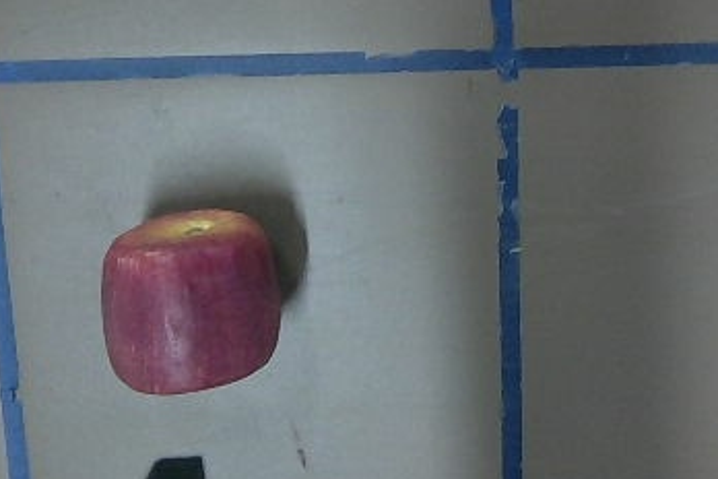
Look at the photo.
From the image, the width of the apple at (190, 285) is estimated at 2.8 inches.
